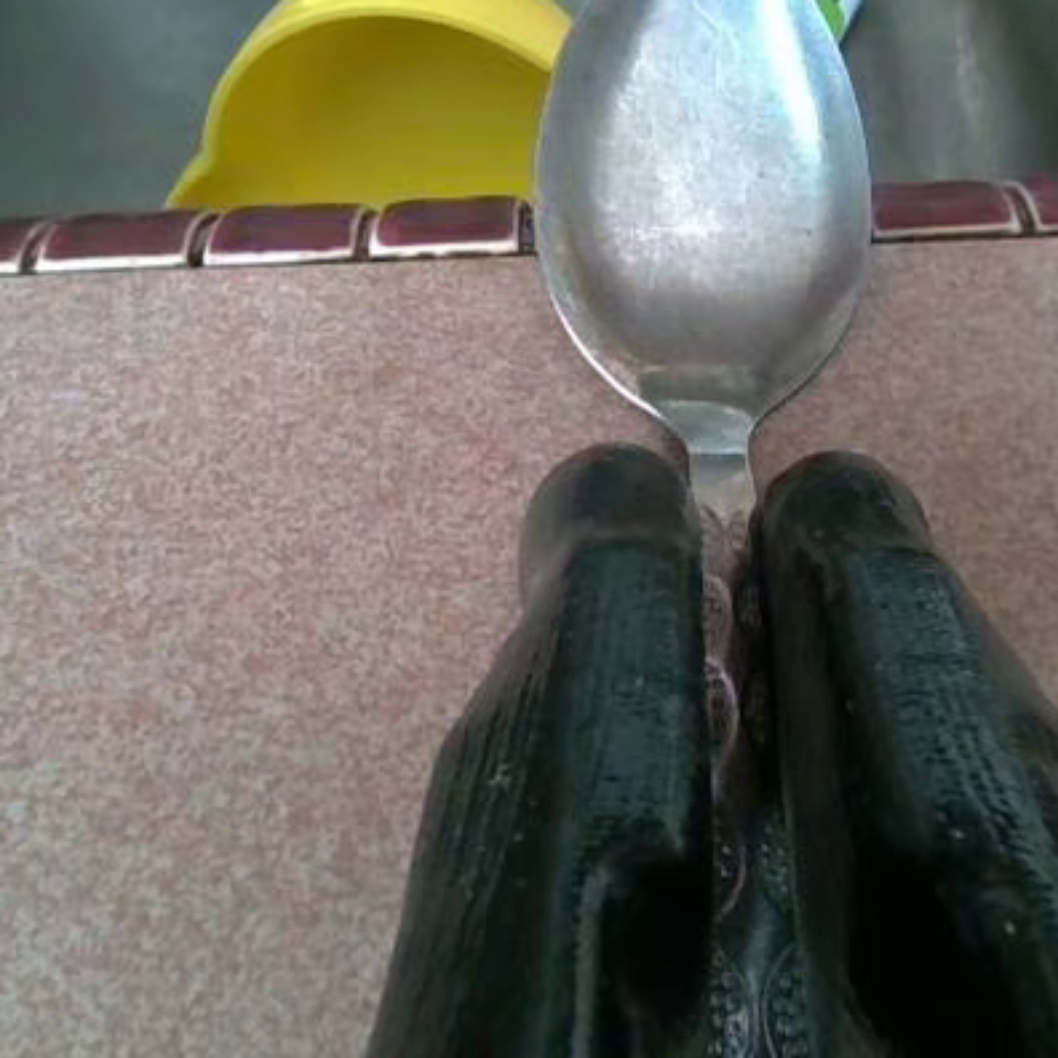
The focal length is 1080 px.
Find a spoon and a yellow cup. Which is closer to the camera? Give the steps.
Spoon: pixel (703, 196), depth ≈ 12.1 cm
Yellow cup: pixel (388, 84), depth ≈ 24.2 cm
Depths: 12.1 < 24.2
Closer to the camera: spoon
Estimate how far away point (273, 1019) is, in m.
0.085
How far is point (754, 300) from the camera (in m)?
0.121
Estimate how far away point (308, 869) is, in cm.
9.1
